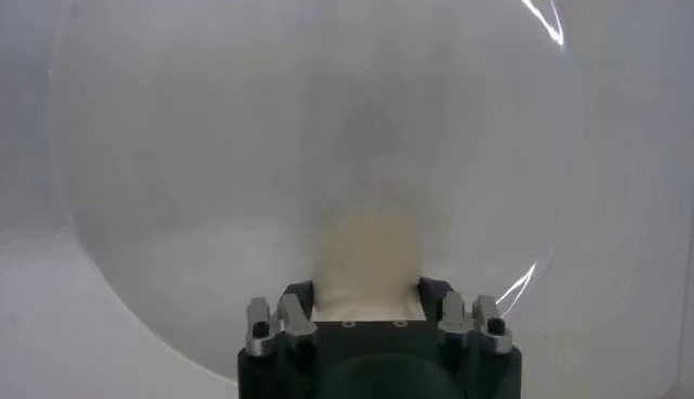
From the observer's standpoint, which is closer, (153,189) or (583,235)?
(153,189)

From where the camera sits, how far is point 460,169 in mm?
236

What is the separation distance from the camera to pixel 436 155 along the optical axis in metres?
0.236

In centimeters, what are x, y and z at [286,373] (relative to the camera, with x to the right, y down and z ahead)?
(-2.4, 6.4, 13.5)

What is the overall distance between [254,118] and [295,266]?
9.3cm

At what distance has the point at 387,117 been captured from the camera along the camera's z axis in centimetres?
22.6

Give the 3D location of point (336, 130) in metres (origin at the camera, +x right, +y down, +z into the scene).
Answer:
(-0.008, -0.046, 0.220)

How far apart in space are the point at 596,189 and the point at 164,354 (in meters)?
0.329

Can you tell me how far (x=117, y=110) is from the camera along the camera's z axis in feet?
0.632

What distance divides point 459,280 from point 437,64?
5.79 inches

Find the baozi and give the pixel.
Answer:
[367, 255]

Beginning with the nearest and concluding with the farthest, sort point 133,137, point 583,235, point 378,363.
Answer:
point 378,363
point 133,137
point 583,235

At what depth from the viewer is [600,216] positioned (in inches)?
11.05

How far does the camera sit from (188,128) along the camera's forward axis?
202mm

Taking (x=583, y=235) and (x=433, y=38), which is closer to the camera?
(x=433, y=38)

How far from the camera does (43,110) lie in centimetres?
19.0

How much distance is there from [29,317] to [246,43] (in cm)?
19.6

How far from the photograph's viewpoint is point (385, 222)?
241mm
